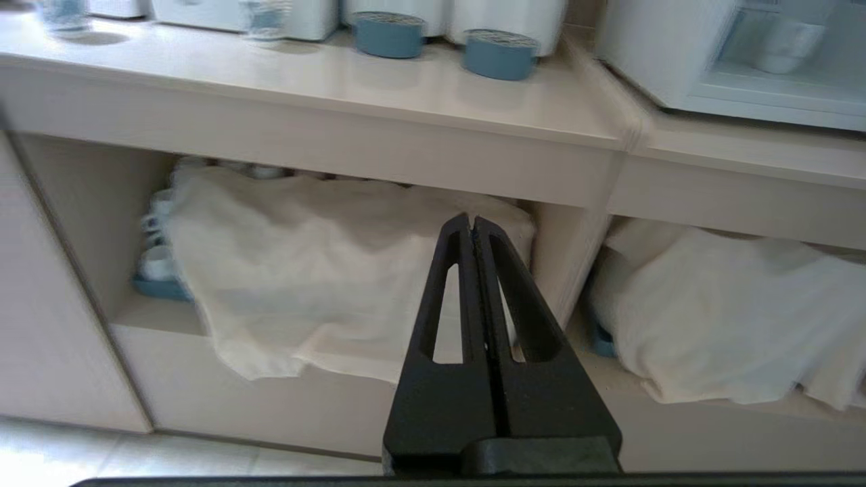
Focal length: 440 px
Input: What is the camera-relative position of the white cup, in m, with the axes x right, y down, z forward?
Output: (-0.547, 0.033, 0.867)
